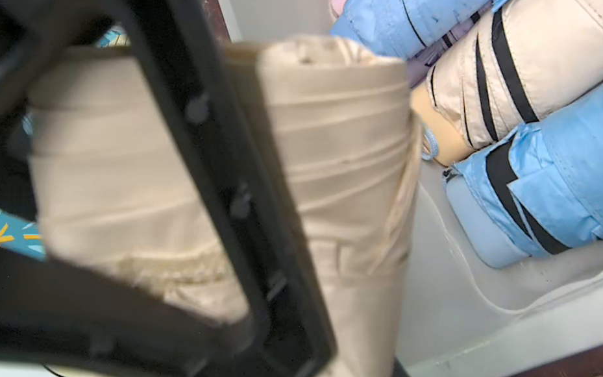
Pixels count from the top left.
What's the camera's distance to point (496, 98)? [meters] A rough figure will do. Point (496, 98) is at a depth of 0.26 metres.
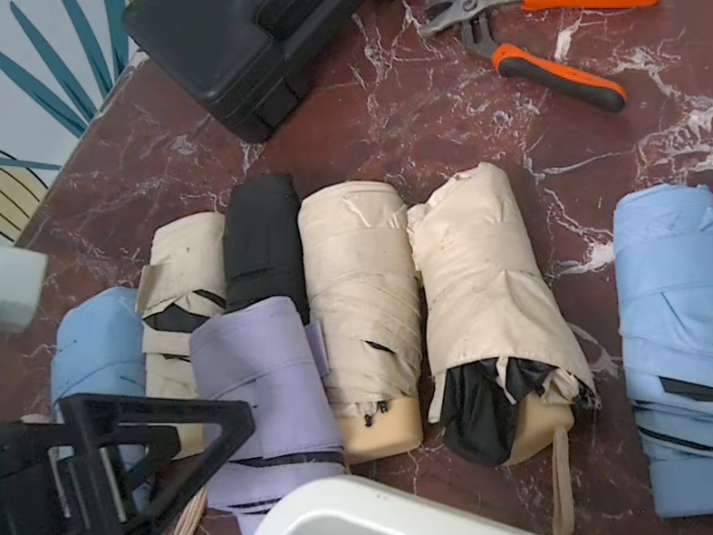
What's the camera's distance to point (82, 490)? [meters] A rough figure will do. Point (82, 490) is at a depth of 0.27 metres.
